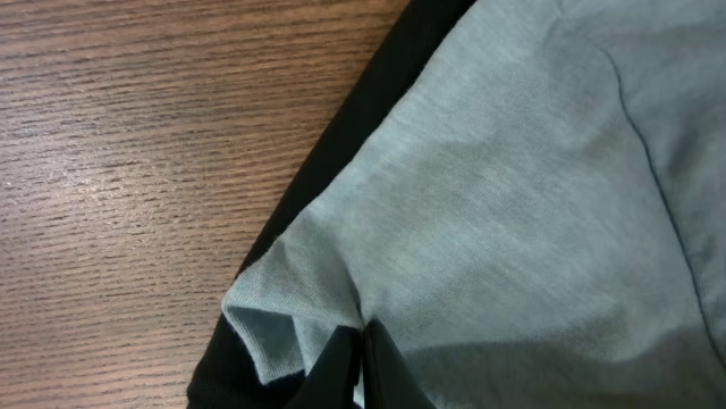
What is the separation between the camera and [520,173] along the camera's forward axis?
98 mm

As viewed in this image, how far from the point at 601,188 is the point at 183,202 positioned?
117 mm

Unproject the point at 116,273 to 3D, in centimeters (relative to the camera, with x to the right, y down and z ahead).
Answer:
(-7.3, 2.1, 11.0)

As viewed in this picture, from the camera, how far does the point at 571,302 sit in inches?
4.09

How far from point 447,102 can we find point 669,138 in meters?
0.061

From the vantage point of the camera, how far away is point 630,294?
0.338 feet

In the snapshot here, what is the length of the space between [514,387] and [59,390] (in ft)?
0.465

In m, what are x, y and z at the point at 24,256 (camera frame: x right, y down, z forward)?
(-0.100, 0.016, 0.109)

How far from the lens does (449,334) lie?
0.108 m

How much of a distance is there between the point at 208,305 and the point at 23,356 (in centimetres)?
6.1

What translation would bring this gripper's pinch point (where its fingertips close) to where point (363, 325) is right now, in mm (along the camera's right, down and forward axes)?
(1, 0, 9)

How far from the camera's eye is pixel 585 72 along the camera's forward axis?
0.315 ft

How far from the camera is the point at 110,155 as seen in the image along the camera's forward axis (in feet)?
0.344

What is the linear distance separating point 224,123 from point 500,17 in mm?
79

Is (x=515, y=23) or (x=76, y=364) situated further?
(x=76, y=364)

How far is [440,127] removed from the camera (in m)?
0.098

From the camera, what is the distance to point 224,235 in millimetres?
109

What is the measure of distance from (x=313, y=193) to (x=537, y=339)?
0.078 m

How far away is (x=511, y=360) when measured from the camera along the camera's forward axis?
0.109m

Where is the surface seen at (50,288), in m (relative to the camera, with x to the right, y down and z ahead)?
(-0.094, 0.026, 0.111)

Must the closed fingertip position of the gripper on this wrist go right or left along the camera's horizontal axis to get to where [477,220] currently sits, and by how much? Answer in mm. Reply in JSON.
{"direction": "right", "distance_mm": 32}

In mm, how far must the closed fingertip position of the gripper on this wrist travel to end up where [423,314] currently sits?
22

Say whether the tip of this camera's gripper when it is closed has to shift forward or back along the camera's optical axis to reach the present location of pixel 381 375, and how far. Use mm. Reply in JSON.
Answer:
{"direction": "back", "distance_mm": 32}
